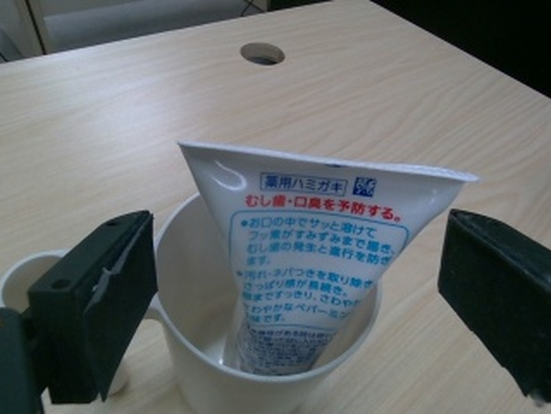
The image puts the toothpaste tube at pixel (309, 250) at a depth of 4 inches.
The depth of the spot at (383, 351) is 8 inches.
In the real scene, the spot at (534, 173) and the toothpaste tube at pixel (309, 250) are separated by 13 inches, point to point.
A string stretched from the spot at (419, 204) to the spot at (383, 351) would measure 6 inches.
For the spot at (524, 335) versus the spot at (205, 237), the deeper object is the spot at (205, 237).
